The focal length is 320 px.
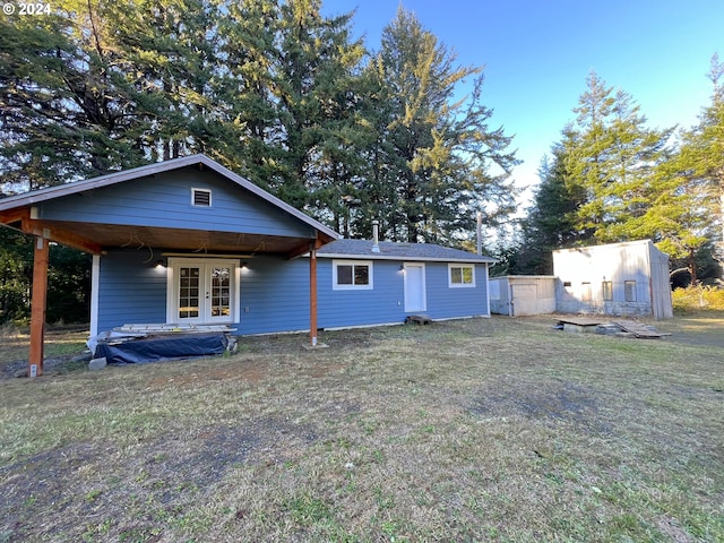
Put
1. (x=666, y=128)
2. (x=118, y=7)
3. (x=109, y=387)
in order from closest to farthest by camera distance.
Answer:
(x=109, y=387), (x=118, y=7), (x=666, y=128)

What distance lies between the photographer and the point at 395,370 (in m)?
4.97

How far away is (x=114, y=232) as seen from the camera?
19.3 feet

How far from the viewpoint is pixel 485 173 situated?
1955 cm

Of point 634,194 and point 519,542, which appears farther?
point 634,194

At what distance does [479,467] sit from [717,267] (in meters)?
28.8

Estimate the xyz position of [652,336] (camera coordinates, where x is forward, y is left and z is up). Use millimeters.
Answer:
(8094, -7426, -1665)

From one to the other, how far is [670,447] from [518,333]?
6542 millimetres

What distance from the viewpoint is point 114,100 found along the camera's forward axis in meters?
13.1

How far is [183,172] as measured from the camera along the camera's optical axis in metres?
5.65

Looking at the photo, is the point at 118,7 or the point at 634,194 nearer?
the point at 118,7

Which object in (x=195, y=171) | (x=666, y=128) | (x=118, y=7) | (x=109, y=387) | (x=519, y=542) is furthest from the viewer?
(x=666, y=128)

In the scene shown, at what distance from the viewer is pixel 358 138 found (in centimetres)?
1614

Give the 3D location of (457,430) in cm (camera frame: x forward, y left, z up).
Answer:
(287, -87, -144)

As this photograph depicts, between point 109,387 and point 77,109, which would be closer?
point 109,387

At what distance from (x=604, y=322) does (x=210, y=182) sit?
1128 cm

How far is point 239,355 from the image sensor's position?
20.4 feet

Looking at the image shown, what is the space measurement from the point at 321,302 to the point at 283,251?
6.19 feet

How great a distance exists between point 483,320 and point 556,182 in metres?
15.6

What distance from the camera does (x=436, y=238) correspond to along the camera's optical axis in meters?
19.9

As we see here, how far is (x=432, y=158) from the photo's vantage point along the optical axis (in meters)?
18.7

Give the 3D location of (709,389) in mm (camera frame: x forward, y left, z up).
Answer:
(4004, -4404, -1497)

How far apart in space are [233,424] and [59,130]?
1471 centimetres
